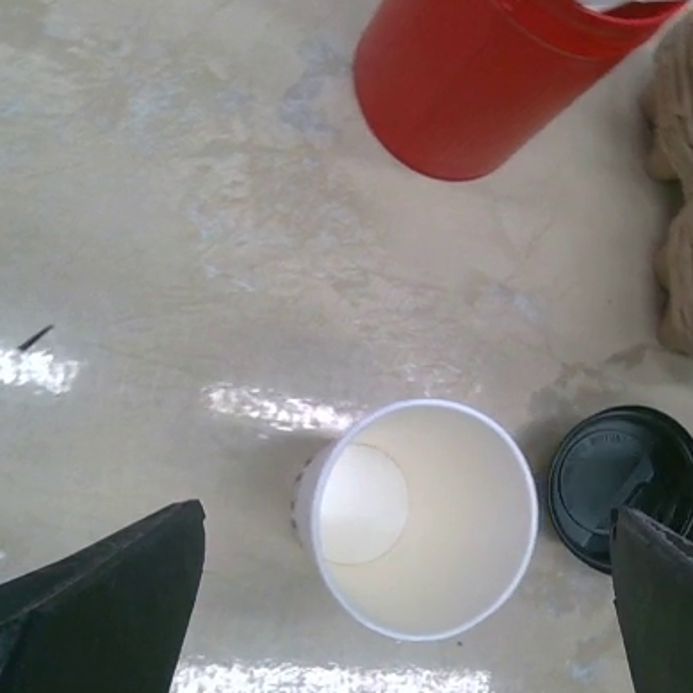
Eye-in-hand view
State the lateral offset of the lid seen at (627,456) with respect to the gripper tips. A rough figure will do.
About 116 millimetres right, I think.
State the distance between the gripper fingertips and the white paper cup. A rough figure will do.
I'd put it at 220 millimetres.
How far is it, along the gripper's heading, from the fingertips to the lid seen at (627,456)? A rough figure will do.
162 millimetres ahead.
